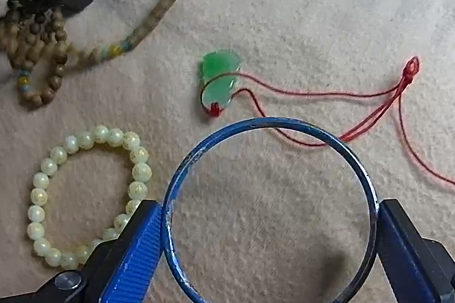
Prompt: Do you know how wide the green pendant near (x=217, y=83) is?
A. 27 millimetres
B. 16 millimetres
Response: B

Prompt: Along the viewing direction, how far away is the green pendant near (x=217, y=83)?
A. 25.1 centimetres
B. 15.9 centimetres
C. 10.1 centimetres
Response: B

